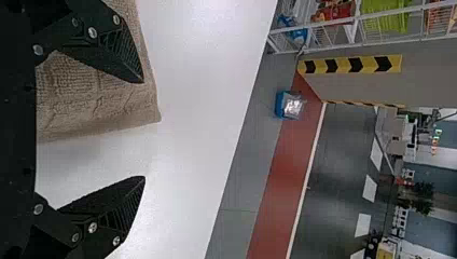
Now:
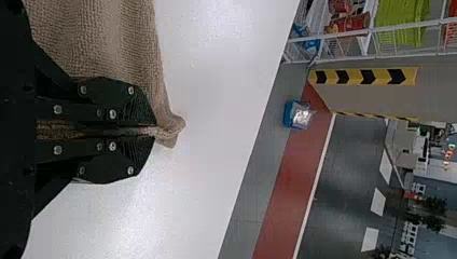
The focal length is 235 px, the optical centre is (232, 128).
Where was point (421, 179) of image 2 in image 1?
[411, 165]
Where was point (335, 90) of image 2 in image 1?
[325, 79]
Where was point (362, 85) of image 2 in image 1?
[350, 74]
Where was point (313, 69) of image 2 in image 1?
[301, 59]
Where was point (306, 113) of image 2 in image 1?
[297, 103]
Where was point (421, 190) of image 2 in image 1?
[411, 175]
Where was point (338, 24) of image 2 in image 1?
[325, 13]
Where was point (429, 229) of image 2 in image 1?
[418, 212]
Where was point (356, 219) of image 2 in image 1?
[348, 206]
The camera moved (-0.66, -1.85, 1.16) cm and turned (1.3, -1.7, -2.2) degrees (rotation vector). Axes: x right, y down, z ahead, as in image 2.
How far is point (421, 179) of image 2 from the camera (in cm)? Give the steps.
Match in image 1: (411, 165)
Lens distortion: small
With the camera's turn undone = (411, 165) rotated by (-1.3, 1.7, 2.2) degrees = (421, 179)
Shift in x = 421 - 421 = 0 px, too small to triangulate
Depth by eye ~ 1045.9 cm
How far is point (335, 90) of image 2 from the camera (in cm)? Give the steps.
Match in image 1: (325, 79)
Lens distortion: small
With the camera's turn undone = (325, 79) rotated by (-1.3, 1.7, 2.2) degrees = (334, 88)
Shift in y = 88 - 90 = -2 px, too small to triangulate
Depth by eye ~ 218.1 cm
